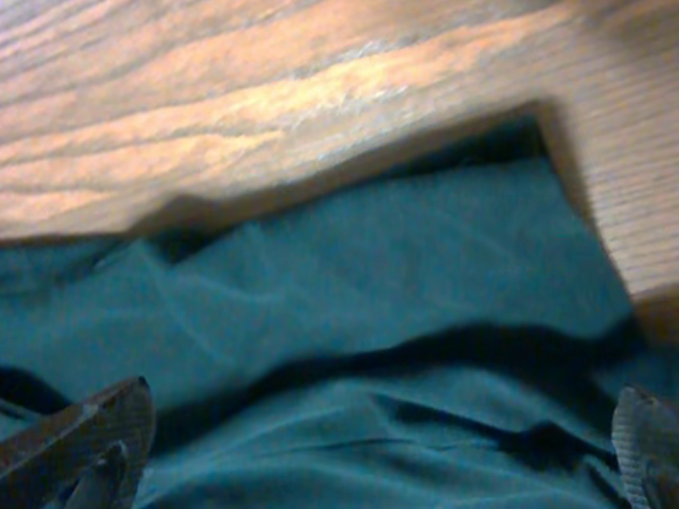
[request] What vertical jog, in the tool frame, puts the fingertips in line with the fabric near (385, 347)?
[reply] The TCP, moving up or down in the gripper's frame to center on the fabric near (385, 347), needs to go 68 mm down.
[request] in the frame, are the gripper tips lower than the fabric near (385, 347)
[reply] Yes.
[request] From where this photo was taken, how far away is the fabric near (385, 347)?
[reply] The camera is 228 mm from the fabric near (385, 347).
